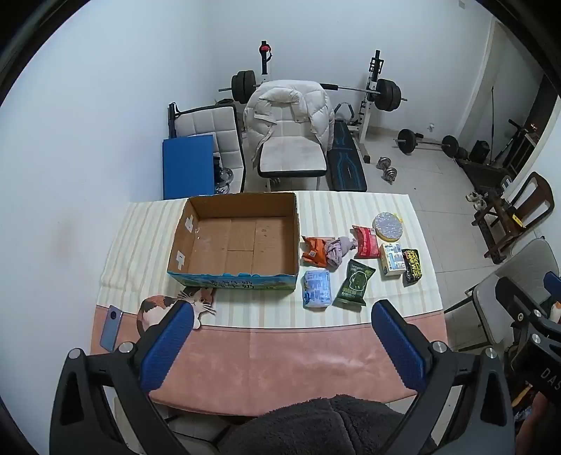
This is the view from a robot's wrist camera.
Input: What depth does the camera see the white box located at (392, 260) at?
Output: 55.1 centimetres.
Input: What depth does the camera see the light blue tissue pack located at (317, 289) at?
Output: 52.4 centimetres.
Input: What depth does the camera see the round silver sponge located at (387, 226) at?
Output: 64.3 centimetres.
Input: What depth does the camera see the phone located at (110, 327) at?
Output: 48.3 centimetres.
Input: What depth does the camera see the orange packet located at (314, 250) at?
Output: 58.0 centimetres.
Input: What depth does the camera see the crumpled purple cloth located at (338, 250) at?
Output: 57.7 centimetres.
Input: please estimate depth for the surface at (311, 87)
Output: 113.0 centimetres.
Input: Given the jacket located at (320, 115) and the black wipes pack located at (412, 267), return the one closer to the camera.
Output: The black wipes pack.
